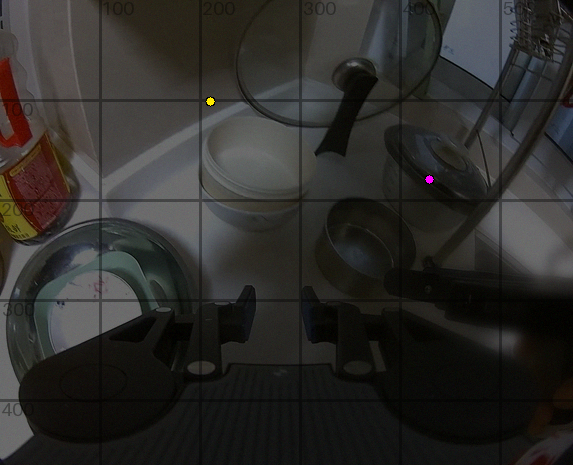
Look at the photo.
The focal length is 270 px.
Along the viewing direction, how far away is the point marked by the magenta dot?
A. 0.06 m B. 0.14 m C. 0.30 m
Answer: C
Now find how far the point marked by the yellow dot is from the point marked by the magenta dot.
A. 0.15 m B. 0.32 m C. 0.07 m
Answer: B
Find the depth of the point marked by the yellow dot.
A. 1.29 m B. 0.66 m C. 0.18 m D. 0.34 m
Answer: D
